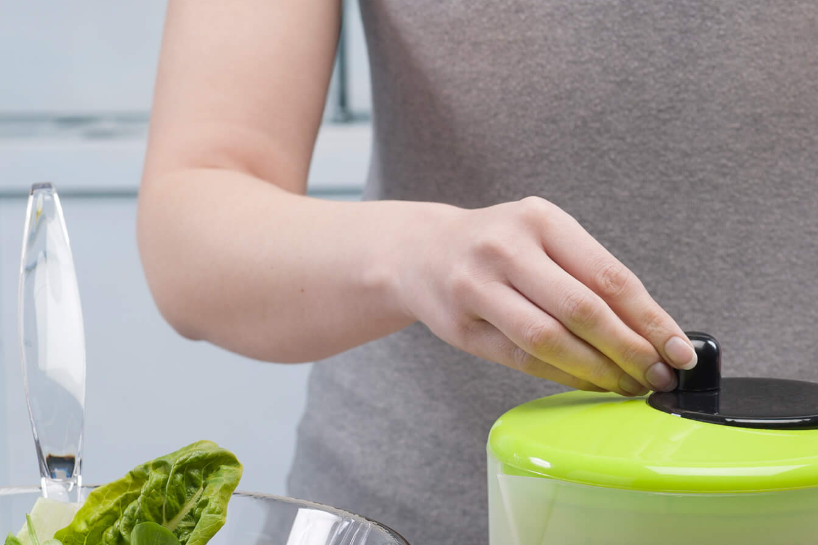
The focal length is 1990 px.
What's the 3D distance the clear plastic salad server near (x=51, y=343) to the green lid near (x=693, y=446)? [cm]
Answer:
Approx. 29.4 cm.
